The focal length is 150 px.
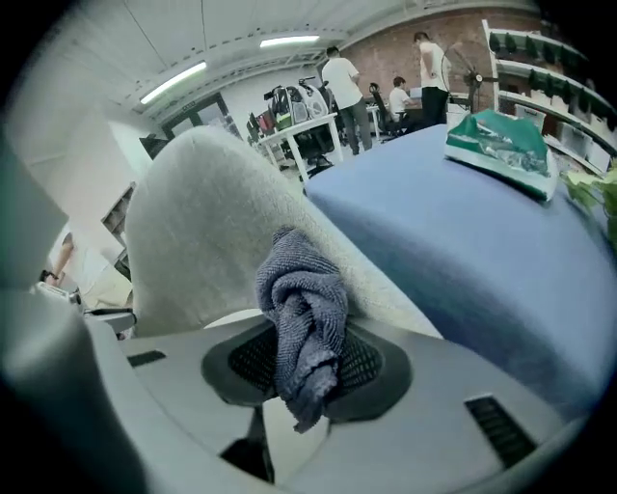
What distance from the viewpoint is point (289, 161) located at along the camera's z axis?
3.596 m

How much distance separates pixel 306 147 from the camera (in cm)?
156.1

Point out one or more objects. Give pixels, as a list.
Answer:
- bunched blue-grey cloth [304, 314]

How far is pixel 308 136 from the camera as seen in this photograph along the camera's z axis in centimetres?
150.7

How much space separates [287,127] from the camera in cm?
117.7

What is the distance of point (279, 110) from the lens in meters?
1.073
